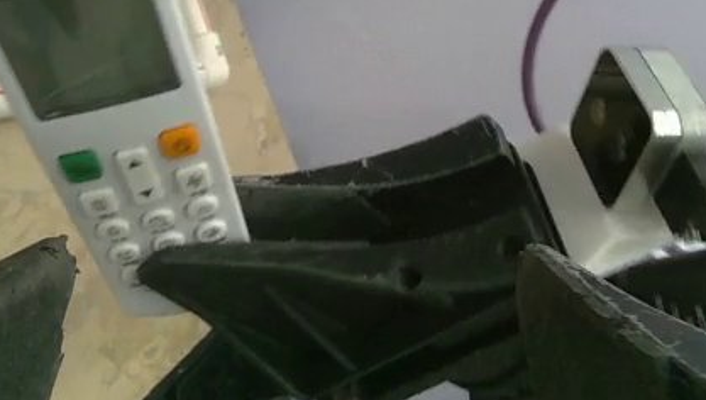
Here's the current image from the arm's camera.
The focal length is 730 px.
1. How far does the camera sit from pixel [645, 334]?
10cm
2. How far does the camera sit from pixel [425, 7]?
79cm
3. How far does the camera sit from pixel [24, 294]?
12cm
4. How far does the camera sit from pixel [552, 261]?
13cm
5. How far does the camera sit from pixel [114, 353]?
49cm
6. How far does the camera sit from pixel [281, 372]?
25cm
